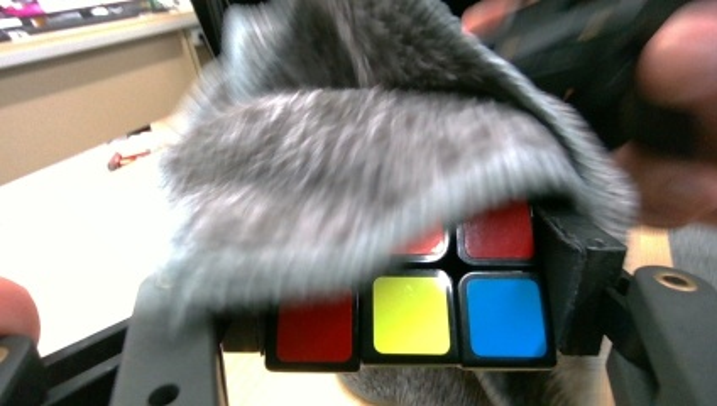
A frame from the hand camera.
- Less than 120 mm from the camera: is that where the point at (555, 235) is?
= yep
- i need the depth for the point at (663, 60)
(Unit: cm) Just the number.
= 8.7
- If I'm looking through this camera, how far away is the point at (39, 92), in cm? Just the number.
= 128.0
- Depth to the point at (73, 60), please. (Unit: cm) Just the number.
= 134.9
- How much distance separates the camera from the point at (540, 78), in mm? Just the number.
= 98
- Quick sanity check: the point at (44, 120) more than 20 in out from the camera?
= yep
